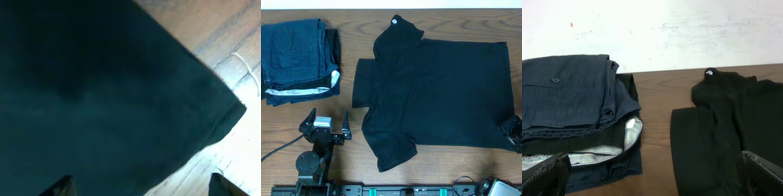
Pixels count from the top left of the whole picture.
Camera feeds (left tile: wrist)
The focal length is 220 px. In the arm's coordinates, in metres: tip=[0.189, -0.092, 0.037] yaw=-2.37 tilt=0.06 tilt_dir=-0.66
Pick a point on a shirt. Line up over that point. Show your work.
Shirt: pixel (224, 114)
Where the gripper would land: (141, 136)
Error right in the picture ~ 0.050 m
Error up in the picture ~ 0.016 m
Picture right, in the arm's axes = (cos(yaw), sin(yaw)) = (cos(-2.37), sin(-2.37)) = (-0.717, -0.697)
Picture up, in the arm's axes = (-sin(yaw), cos(yaw)) = (0.697, -0.717)
Move = error right * picture right + error up * picture up = 0.050 * (-0.717, -0.697) + 0.016 * (0.697, -0.717) = (-0.025, -0.046) m
New position = tip + move = (0.189, -0.092) + (-0.025, -0.046) = (0.164, -0.138) m
Length of the move = sqrt((-0.025)**2 + (-0.046)**2) = 0.052 m
Already lined up (within 0.02 m)? 0.052 >= 0.02, so no
